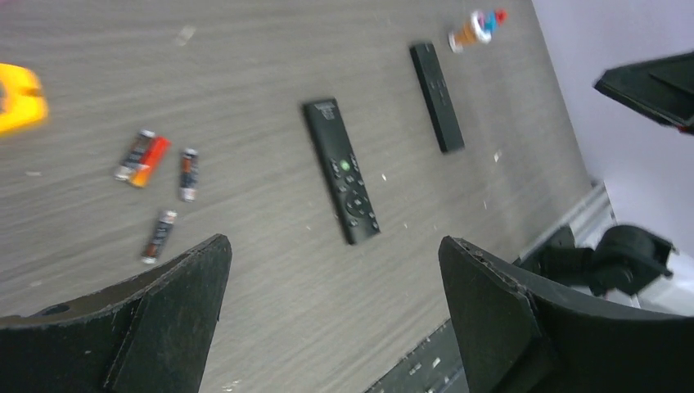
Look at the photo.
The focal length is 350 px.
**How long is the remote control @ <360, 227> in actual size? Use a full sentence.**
The overall length of the remote control @ <360, 227> works out to 150 mm.

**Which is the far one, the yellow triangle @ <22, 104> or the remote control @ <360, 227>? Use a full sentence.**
Comparing the yellow triangle @ <22, 104> with the remote control @ <360, 227>, the object at greater depth is the remote control.

